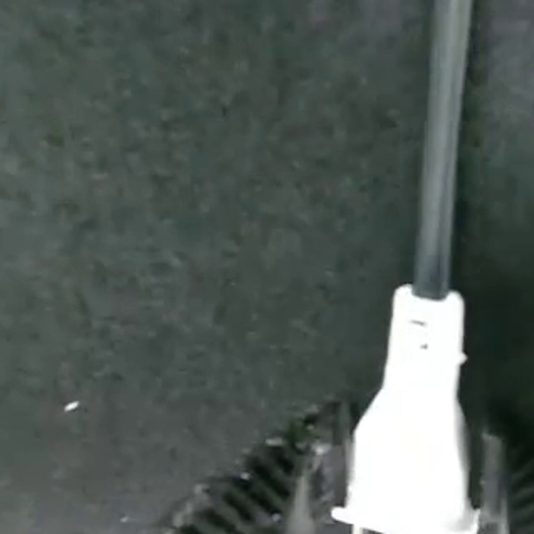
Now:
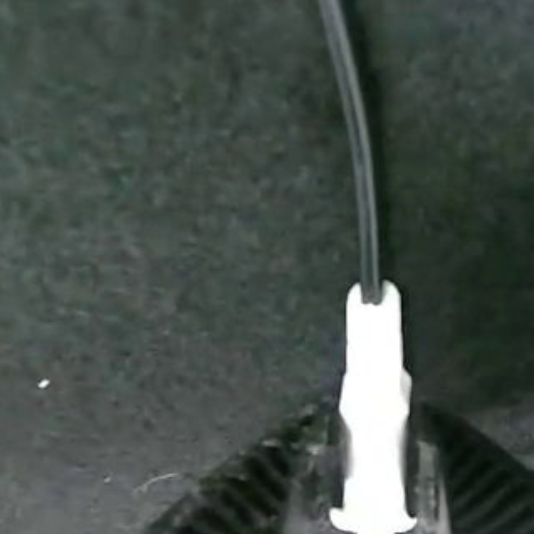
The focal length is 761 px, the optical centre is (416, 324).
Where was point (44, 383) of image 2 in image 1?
[72, 406]
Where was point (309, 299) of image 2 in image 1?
[344, 313]
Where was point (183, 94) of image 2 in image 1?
[234, 99]
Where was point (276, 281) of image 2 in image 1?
[310, 295]
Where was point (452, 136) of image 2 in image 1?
[489, 145]
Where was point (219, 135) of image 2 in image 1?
[267, 140]
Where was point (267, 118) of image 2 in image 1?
[313, 123]
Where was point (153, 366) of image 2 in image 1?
[181, 388]
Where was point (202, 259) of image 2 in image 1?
[239, 271]
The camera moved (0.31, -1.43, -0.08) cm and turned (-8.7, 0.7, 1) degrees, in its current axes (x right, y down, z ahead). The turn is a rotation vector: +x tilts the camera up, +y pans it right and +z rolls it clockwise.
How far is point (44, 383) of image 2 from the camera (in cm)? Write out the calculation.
Same point in image 1: (72, 406)
Lens distortion: small
Corrected for the turn = (72, 406) rotated by (8.7, -0.7, -1) degrees = (63, 296)
Shift in y = 296 − 383 = -87 px
Pixels from centre = 296 − 324 = -28 px
Depth = (focal length × move down − pixels from centre × move ahead) / shift = (761 × (-1.43) − (-28) × (-0.08)) / (-87) = (-1088.23 − 2.24) / (-87) = -1090.47 / (-87) = 12.5 cm
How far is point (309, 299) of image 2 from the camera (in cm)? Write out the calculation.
Same point in image 1: (344, 313)
Lens distortion: small
Corrected for the turn = (344, 313) rotated by (8.7, -0.7, -1) degrees = (332, 198)
Shift in y = 198 − 299 = -101 px
Pixels from centre = 198 − 324 = -126 px
Depth = (focal length × move down − pixels from centre × move ahead) / shift = (761 × (-1.43) − (-126) × (-0.08)) / (-101) = (-1088.23 − 10.08) / (-101) = -1098.31 / (-101) = 10.9 cm
